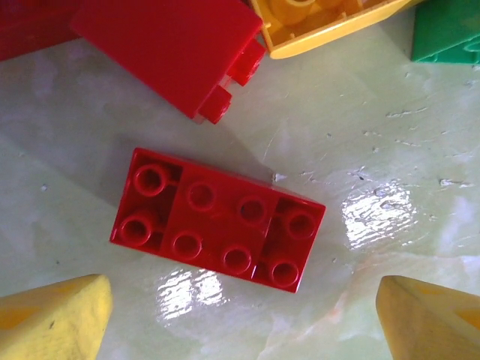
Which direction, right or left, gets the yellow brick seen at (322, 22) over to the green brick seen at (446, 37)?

right

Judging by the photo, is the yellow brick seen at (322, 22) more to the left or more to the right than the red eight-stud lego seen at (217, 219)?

right

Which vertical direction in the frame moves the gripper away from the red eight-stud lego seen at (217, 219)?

down

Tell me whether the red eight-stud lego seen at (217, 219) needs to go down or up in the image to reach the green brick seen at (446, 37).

up

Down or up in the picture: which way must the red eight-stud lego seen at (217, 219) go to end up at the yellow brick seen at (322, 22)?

up

